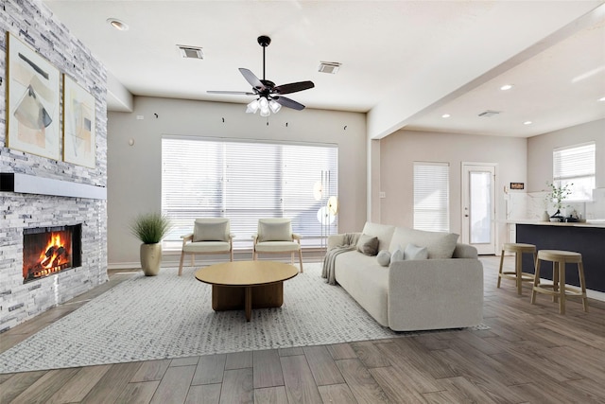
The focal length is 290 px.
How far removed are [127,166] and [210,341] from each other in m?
4.03

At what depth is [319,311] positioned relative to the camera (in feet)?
9.75

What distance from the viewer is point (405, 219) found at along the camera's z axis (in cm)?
649

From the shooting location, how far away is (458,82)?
3.32 meters

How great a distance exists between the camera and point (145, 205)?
5168 mm

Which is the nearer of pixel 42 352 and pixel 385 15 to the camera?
pixel 42 352

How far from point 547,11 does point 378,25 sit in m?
1.40

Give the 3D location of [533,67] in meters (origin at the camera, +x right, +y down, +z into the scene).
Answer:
(2.87, -1.67, 3.65)

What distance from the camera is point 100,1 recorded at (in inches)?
109

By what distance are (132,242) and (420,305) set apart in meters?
4.75

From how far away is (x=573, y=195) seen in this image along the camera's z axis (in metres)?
6.03

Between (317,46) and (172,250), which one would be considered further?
(172,250)

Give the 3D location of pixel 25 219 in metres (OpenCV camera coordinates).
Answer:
(-2.56, 0.16, 2.72)

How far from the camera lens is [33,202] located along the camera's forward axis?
2809 mm

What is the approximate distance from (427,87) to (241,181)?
3.43 m

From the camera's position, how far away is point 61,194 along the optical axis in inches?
121

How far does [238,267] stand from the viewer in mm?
3207

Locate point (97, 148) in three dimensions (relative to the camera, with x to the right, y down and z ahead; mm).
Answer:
(-2771, -730, 3979)

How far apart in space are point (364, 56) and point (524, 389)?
3.57 m

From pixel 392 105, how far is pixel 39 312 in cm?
524

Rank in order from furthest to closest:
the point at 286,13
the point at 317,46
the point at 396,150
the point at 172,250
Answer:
the point at 396,150, the point at 172,250, the point at 317,46, the point at 286,13

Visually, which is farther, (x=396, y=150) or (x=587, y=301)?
(x=396, y=150)

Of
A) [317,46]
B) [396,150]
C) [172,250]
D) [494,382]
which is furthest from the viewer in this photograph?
[396,150]
